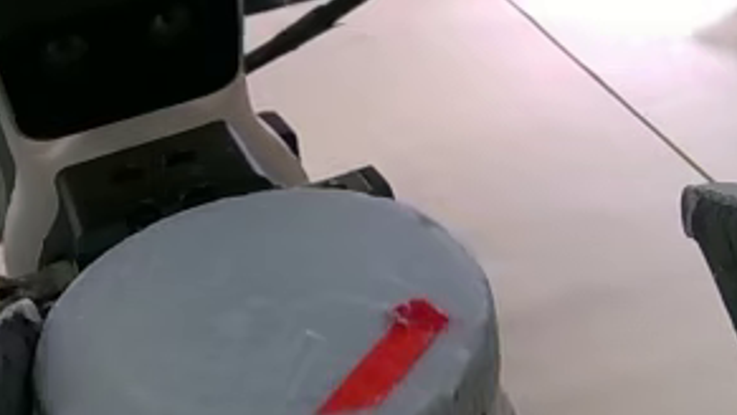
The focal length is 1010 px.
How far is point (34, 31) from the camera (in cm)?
14.2
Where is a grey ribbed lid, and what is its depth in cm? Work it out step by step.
Pixel: (198, 350)
Edges: (36, 370), (497, 370)
Size in pixels = 497 - 36 = 461 px
True size ≈ 4.3 cm
Depth = focal length × true size / size in pixels = 1010 × 4.3 / 461 = 9.4 cm
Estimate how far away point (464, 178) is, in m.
0.468
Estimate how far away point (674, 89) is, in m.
0.511
